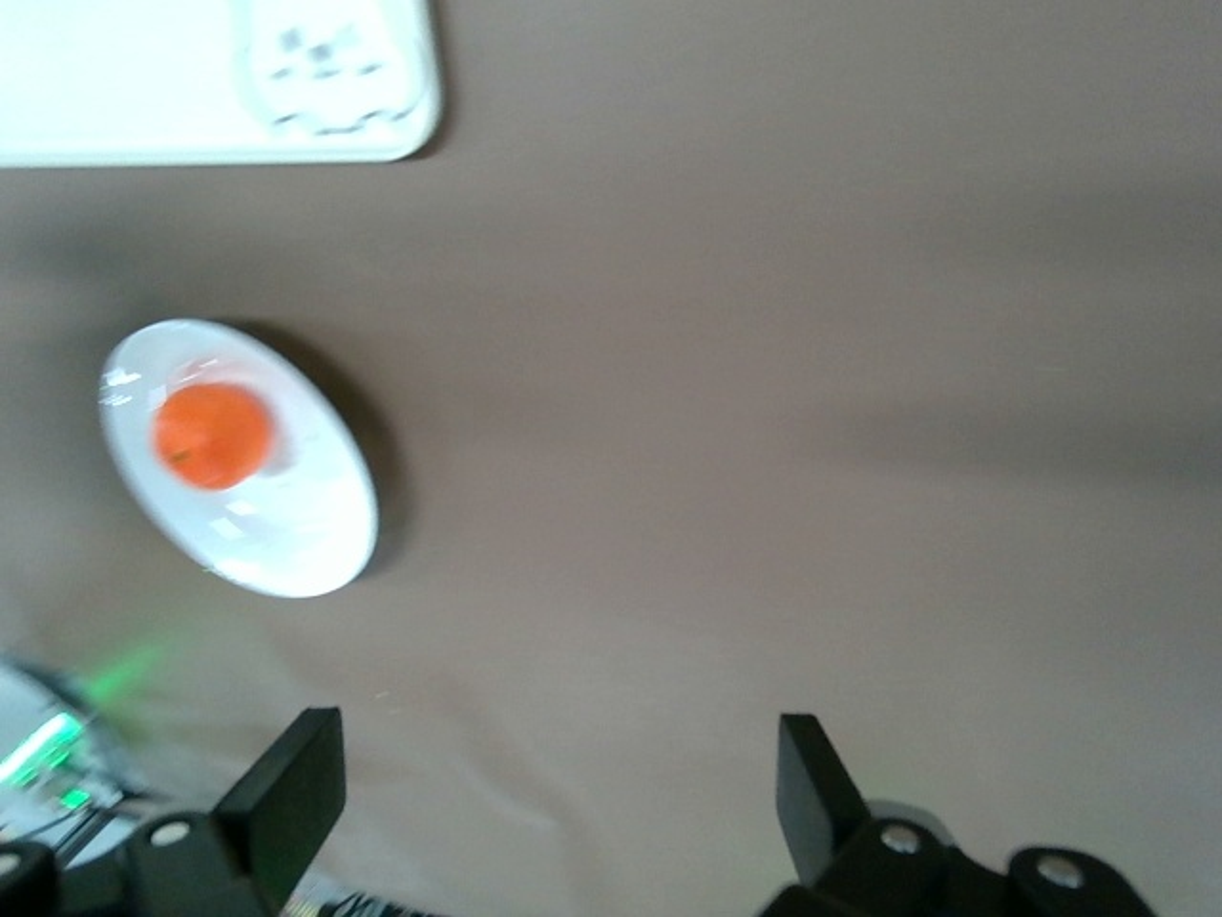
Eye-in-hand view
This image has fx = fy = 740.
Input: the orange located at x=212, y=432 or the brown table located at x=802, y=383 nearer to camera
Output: the brown table
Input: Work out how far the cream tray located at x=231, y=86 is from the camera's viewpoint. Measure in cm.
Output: 41.9 cm
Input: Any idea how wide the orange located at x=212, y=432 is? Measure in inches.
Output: 3.0 in
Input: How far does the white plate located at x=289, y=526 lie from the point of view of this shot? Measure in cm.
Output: 57.6 cm
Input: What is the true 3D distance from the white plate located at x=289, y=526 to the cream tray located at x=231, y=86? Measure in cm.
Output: 31.0 cm
